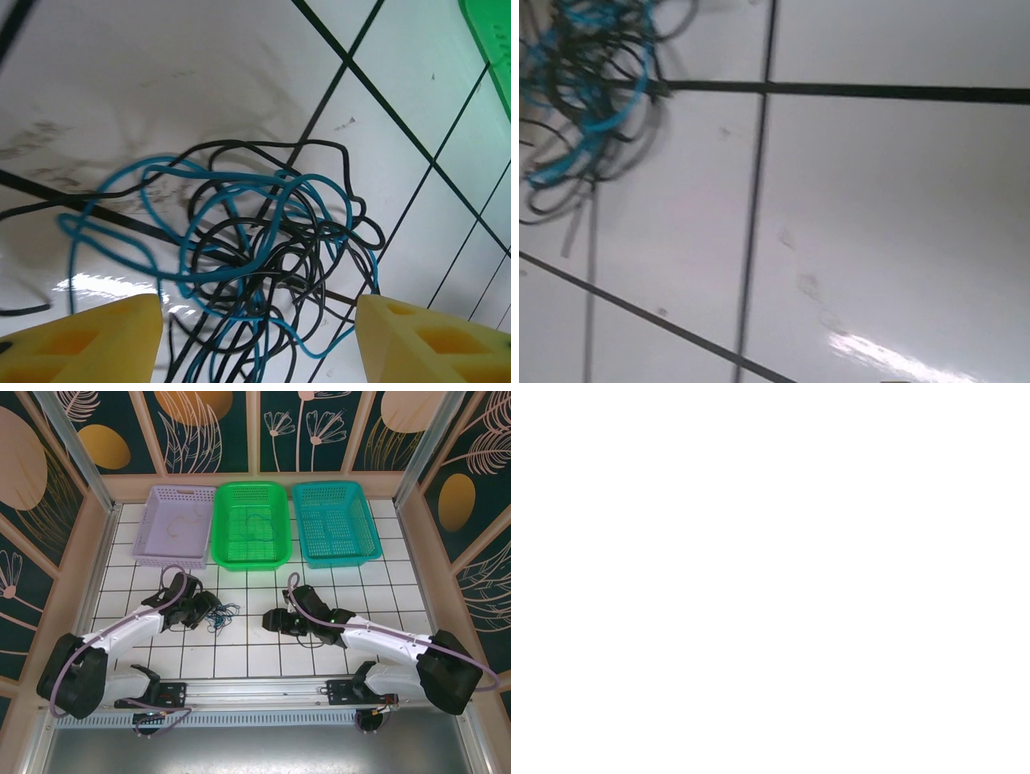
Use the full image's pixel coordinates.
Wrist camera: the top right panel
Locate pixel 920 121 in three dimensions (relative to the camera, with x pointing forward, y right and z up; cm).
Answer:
(15.1, 4.0, 1.9)

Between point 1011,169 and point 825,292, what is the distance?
0.067 m

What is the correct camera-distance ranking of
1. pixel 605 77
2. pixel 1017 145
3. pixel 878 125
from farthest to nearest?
pixel 605 77
pixel 878 125
pixel 1017 145

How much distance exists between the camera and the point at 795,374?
7.10 inches

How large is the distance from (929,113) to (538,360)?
0.259 metres

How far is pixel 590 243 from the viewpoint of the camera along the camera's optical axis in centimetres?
25.5

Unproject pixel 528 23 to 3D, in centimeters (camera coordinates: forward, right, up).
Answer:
(28.3, -13.4, 9.2)

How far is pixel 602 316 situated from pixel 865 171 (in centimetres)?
15.8

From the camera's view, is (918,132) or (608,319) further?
(608,319)

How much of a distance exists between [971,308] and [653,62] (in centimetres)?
15.2

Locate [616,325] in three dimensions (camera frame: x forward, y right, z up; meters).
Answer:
(0.244, -0.075, -0.064)

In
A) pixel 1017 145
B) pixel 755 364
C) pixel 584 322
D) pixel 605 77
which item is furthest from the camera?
pixel 584 322

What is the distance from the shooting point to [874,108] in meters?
0.160

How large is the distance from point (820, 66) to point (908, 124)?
3.5cm

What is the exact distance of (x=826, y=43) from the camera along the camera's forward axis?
16.9cm

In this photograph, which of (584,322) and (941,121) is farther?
(584,322)

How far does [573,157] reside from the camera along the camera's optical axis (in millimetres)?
221

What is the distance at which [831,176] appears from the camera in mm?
169

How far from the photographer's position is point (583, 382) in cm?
26.5

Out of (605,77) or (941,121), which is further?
(605,77)

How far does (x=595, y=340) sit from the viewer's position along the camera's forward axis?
10.07 inches

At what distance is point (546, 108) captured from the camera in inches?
10.83

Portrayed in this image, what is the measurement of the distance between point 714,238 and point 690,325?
0.130 feet
